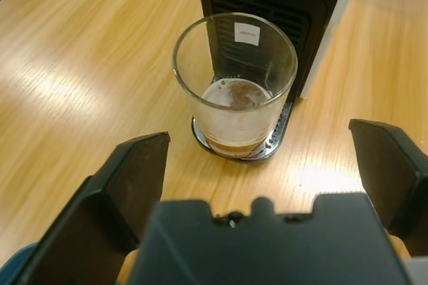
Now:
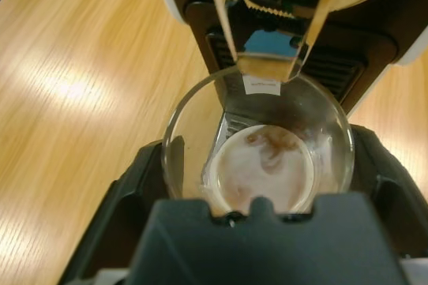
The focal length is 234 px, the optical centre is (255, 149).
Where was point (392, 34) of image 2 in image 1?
out of view
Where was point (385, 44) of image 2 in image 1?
[320, 4]
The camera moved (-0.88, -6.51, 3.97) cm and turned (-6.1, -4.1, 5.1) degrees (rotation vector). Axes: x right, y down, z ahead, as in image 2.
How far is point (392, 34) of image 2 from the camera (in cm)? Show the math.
Match in image 1: out of view, so can't triangulate
Depth ~ 8.2 cm
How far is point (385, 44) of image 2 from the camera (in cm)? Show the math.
Match in image 1: (320, 4)
Lens distortion: small
Corrected for the turn = (320, 4) rotated by (6.1, 4.1, -5.1) degrees = (329, -44)
Disparity in y = -44 - 44 = -88 px
Pixels from centre = -44 - 149 = -193 px
Depth = (focal length * move down - pixels from centre * move ahead) / disparity = (234 * (-6.51) - (-193) * 3.97) / (-88) = (-1523.34 - (-766.21)) / (-88) = -757.13 / (-88) = 8.6 cm
